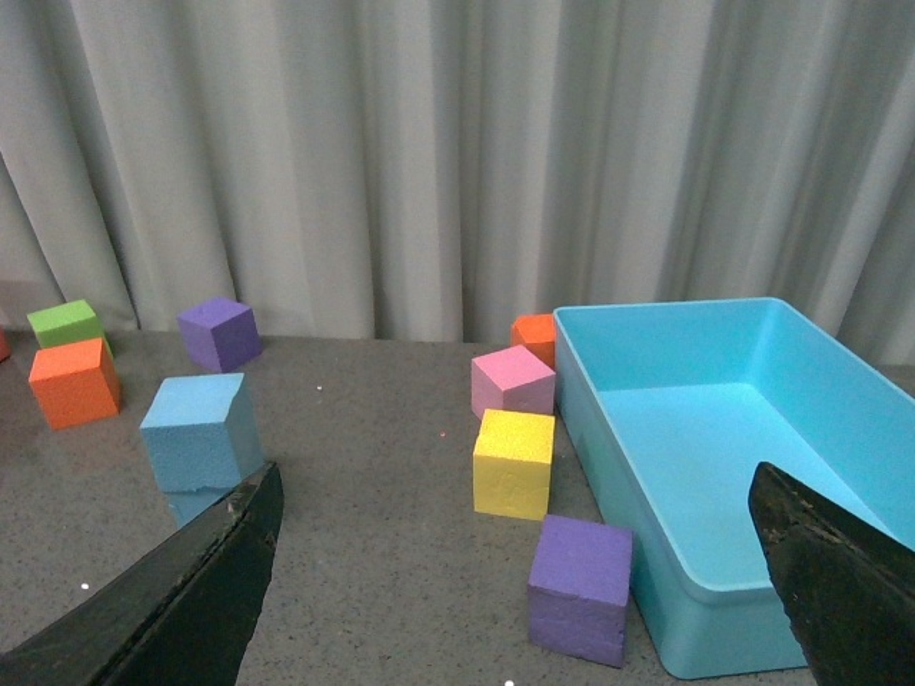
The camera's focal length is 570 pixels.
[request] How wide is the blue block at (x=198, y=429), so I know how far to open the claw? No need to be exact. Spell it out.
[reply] Eight centimetres.
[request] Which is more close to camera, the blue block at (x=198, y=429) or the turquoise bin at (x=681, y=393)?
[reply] The blue block.
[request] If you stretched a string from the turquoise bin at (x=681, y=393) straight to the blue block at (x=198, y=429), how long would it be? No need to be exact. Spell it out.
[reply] Forty-seven centimetres.
